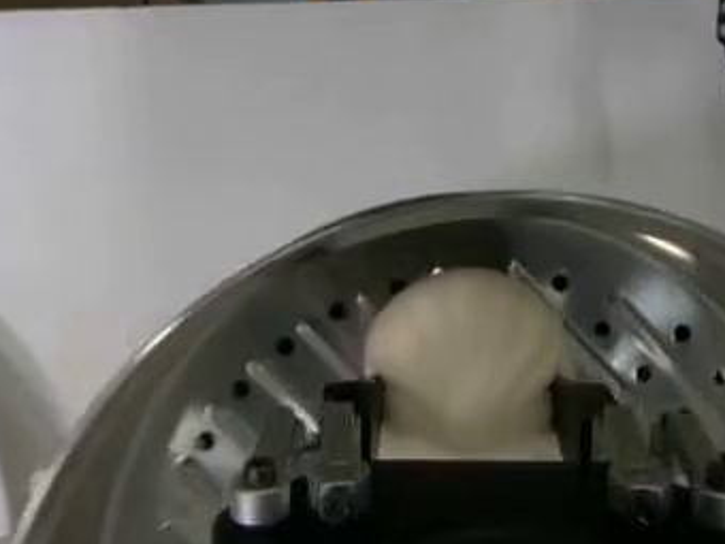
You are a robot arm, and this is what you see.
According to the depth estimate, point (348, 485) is 6 in from the camera.
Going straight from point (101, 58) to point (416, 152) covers 7 in.
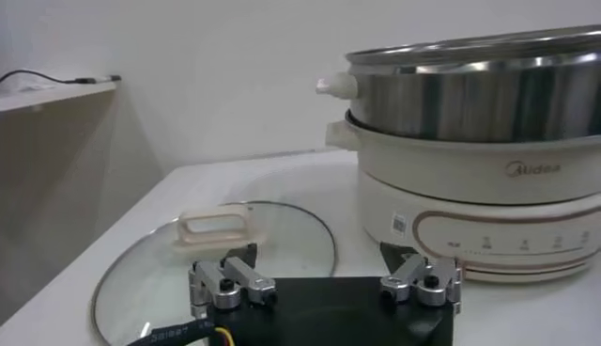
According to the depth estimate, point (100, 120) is 28 in from the camera.
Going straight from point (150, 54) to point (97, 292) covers 20 in.
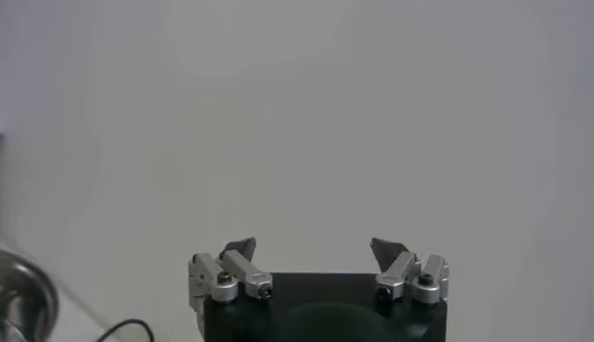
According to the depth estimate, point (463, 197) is 13 in from the camera.
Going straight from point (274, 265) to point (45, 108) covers 27 in.
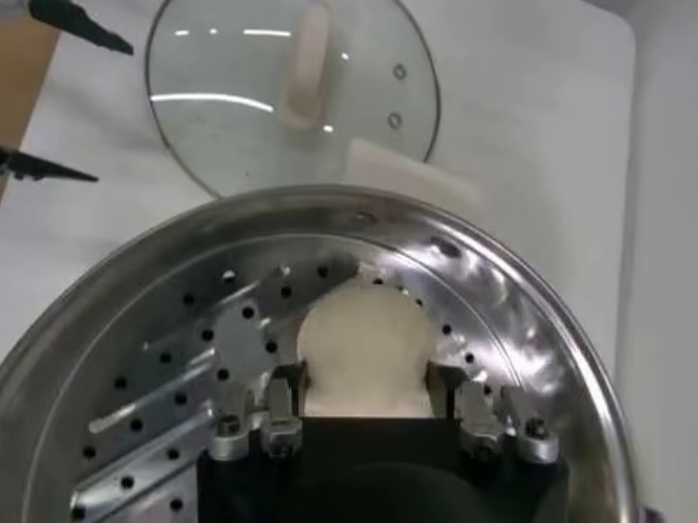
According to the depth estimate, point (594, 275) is 19 in from the camera.
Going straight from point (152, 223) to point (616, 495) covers 15 in.
